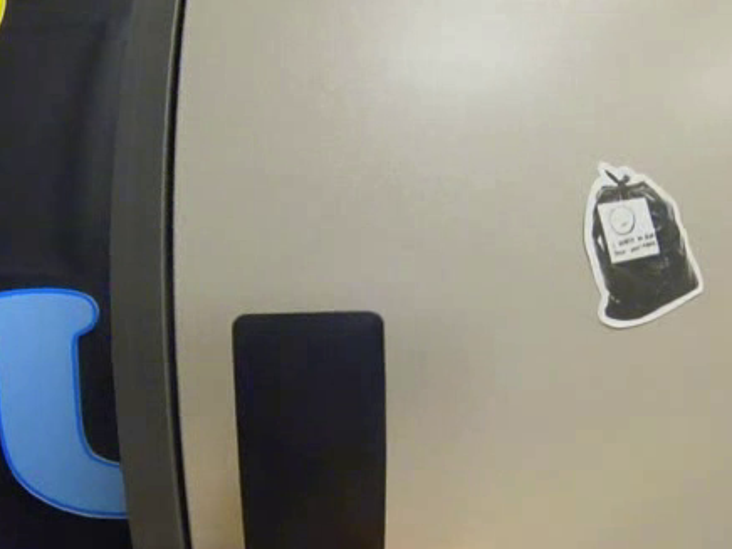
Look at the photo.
(1) How far off is the point at (709, 36) from the shoe cabinet door located at (509, 155)? Answer in a sentence.
Solution: The distance from the shoe cabinet door located at (509, 155) to the point at (709, 36) is 121 mm.
(2) What distance separates the black upright handle located at (308, 474) from the camera? Answer in a sentence.
Solution: In this image, the depth of the black upright handle located at (308, 474) is roughly 96 mm.
(3) between the point at (298, 474) and the shoe cabinet door located at (509, 155) which is further from camera
Answer in a sentence.
Solution: Of the point at (298, 474) and the shoe cabinet door located at (509, 155), the one with the larger depth is the shoe cabinet door located at (509, 155).
(4) does the point at (66, 99) exceed 1000 mm in distance from the camera
Solution: no
(5) How far does the point at (647, 506) sit from the point at (484, 533)? Answer in a sentence.
Solution: The distance of the point at (484, 533) from the point at (647, 506) is about 57 mm.
